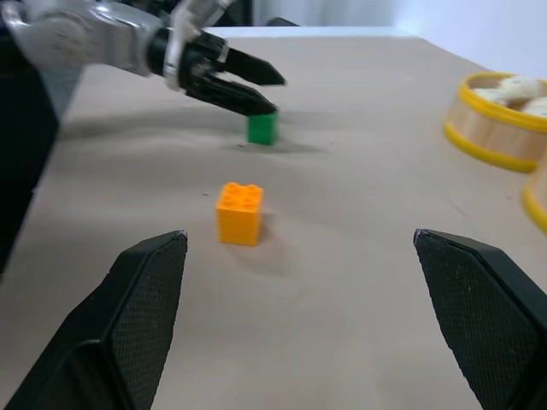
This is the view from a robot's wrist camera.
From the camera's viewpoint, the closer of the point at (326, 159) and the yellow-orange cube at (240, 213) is the yellow-orange cube at (240, 213).
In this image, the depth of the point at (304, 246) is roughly 27 centimeters.
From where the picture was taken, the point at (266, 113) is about 35 centimeters away.
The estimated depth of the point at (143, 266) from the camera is 7 centimeters.
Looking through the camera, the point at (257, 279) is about 24 centimeters away.
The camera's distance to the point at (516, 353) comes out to 6 centimeters.
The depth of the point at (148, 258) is 7 centimeters.
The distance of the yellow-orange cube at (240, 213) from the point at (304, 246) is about 6 centimeters.
